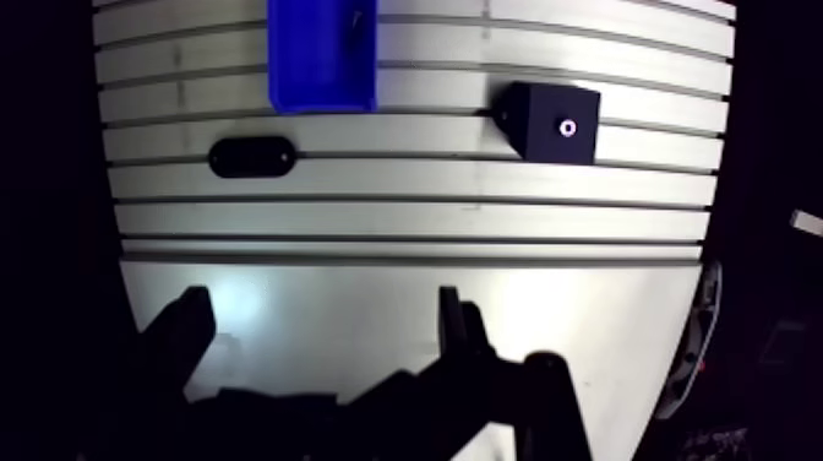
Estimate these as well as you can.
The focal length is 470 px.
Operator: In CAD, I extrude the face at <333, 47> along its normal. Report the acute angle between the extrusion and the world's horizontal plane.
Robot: 88 deg.
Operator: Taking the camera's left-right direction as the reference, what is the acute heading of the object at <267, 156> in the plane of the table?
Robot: 3 deg.
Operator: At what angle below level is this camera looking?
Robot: 70 deg.
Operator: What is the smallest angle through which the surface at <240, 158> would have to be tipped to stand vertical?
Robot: 67 deg.
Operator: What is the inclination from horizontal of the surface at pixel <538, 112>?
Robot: 2 deg.
